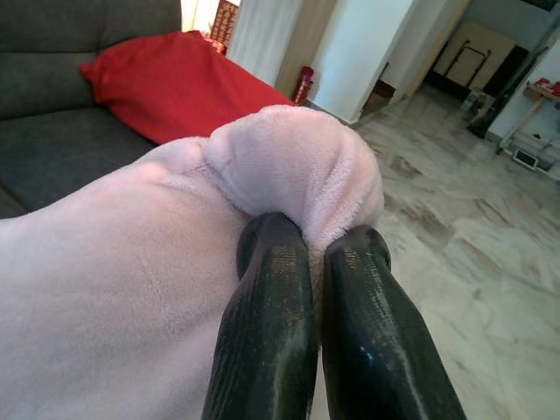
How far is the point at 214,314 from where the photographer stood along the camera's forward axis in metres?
0.095

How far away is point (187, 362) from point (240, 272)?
26 mm

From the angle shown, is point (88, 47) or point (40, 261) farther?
point (88, 47)

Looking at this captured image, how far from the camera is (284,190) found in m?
0.090

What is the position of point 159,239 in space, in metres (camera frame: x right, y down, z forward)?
(-0.034, 0.009, 0.097)

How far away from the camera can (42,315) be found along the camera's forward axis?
84 millimetres

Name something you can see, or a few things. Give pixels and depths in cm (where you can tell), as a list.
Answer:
- pale pink fleecy pillow (131, 262): 9.2 cm
- red cushion (165, 83): 83.9 cm
- dark grey sofa (61, 35)

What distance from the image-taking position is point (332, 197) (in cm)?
8.4

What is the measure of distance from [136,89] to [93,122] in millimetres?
125

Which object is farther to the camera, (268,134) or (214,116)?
(214,116)

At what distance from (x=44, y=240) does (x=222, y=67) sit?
87.0 cm

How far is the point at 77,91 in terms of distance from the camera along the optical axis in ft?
2.738

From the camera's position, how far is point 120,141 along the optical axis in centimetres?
78.7

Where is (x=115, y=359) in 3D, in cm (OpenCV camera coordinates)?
(-4.0, 3.7, 8.5)

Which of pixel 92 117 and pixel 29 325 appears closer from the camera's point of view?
pixel 29 325

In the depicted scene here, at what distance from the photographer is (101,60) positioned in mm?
845

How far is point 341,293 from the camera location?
6.5 centimetres
